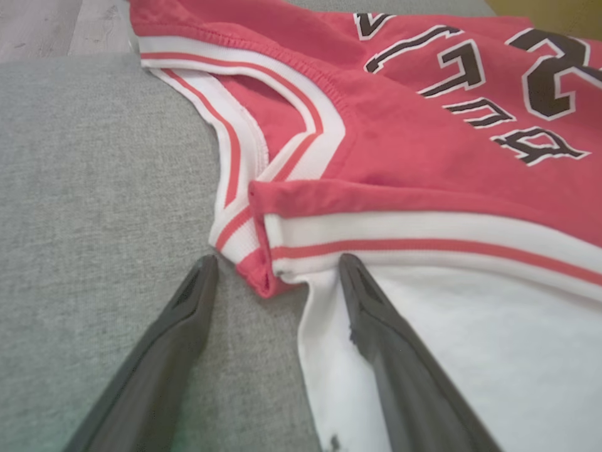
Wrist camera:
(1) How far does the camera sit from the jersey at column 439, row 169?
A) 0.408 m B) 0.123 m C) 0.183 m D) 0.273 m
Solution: B)
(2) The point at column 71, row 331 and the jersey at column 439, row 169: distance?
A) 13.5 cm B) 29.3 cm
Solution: A)
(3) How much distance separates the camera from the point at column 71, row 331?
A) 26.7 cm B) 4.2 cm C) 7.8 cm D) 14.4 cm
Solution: C)
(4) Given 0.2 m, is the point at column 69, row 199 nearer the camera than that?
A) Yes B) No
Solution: A)
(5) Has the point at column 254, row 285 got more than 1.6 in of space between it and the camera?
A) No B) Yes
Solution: B)
